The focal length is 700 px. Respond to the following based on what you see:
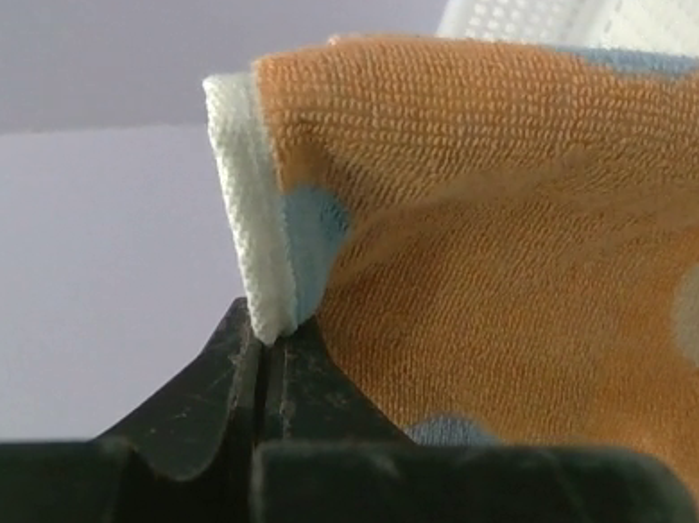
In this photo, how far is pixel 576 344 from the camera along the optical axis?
15.5 cm

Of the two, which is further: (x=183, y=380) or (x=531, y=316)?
(x=531, y=316)

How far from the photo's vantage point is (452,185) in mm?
120

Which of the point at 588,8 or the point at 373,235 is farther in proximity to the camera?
the point at 588,8

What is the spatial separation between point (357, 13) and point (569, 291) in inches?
21.94

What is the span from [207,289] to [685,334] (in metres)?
0.441

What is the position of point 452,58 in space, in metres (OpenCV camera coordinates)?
(0.017, -0.033, 0.114)

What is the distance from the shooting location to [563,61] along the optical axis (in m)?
0.119

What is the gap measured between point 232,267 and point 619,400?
0.448 metres

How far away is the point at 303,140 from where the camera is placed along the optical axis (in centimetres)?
10.6

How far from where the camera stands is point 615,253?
148 mm

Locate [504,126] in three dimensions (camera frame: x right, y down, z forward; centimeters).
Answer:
(2.5, -2.2, 11.3)

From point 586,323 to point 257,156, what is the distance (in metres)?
0.088

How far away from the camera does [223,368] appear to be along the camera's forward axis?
0.100 m

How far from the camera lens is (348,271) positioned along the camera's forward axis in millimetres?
134

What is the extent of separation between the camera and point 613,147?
12.0 centimetres

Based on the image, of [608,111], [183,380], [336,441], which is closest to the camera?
[336,441]

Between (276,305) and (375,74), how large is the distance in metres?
0.040

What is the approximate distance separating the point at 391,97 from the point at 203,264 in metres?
0.483

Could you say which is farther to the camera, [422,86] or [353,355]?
[353,355]

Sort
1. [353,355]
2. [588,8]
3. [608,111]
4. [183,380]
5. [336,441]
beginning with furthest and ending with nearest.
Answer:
[588,8] > [353,355] > [608,111] > [183,380] > [336,441]

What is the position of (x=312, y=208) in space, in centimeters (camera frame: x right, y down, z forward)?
(-0.6, -0.9, 11.3)

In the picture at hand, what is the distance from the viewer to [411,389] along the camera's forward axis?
148mm
